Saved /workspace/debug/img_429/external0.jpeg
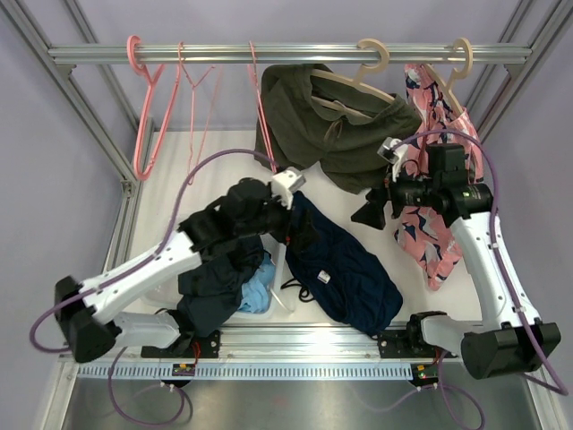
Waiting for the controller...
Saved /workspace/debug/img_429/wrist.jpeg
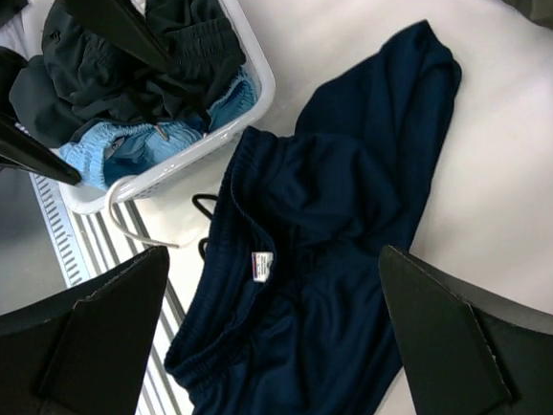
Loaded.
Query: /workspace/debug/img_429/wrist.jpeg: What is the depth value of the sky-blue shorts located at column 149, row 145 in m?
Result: 0.418 meters from the camera.
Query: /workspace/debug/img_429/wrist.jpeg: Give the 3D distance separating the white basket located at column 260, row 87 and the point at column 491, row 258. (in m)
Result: About 0.282 meters, straight-line.
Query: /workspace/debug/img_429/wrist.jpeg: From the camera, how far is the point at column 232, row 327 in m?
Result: The depth is 0.372 meters.
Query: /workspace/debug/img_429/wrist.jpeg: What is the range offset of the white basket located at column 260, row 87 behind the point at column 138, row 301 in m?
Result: Around 0.250 meters, I think.
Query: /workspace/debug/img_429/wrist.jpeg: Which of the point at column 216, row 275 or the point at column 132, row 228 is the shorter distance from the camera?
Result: The point at column 216, row 275 sits closer.
